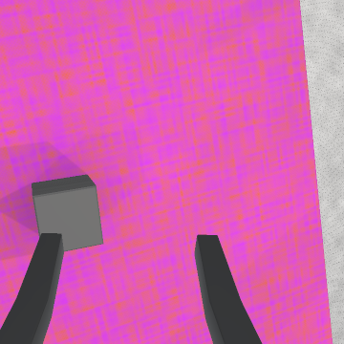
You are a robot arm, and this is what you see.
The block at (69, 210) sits 2.6 inches from the gripper's fingertips.
